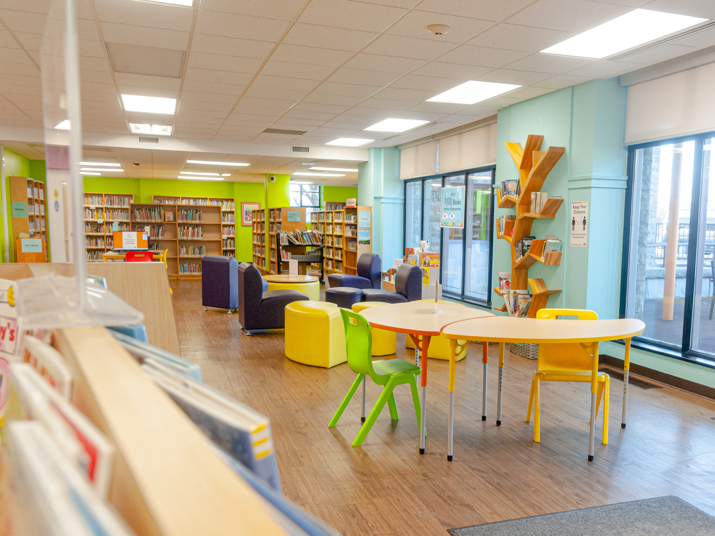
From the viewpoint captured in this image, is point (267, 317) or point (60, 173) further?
point (267, 317)

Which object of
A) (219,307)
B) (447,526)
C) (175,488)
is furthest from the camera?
(219,307)

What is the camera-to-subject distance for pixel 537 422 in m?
3.30

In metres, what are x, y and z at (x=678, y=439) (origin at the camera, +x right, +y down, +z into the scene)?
(2.14, 1.15, 3.36)

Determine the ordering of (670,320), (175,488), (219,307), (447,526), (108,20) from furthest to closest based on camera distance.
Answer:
(219,307)
(670,320)
(108,20)
(447,526)
(175,488)

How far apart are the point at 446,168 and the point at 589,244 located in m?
3.57

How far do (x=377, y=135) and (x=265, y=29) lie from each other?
4.54 m

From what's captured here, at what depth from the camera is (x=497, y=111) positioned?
20.8ft

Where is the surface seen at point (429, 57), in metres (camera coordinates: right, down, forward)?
(0.62, -1.80, 4.29)

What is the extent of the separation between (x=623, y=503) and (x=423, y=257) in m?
5.04

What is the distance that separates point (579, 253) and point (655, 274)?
75 cm

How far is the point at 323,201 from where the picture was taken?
18547 millimetres

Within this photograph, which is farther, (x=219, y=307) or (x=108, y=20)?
(x=219, y=307)

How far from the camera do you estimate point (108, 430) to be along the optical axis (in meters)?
0.41

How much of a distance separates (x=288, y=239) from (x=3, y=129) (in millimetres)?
5565

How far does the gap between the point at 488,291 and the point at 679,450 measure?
4.16 meters

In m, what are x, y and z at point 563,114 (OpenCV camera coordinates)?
(2.15, -1.60, 5.23)

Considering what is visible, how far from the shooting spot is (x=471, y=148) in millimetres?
7453

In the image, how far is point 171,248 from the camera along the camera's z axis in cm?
1359

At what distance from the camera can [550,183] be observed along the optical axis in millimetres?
5458

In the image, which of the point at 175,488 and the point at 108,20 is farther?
the point at 108,20

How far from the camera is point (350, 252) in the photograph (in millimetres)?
11702

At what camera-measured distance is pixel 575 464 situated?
3.00m
